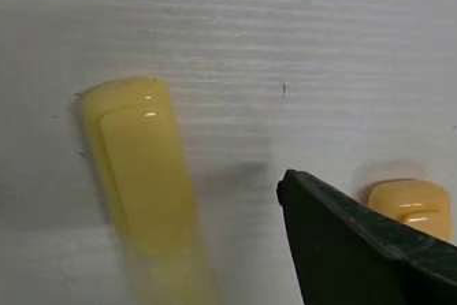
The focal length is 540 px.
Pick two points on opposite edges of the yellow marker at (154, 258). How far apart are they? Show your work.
Real span ≈ 2.4 cm
Endpoints: (127, 266), (205, 245)
Apparent span = √((205 − 127)² + (266 − 245)²) = 81 px
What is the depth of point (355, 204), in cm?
11.3
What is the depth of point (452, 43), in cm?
14.9
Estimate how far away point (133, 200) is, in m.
0.14
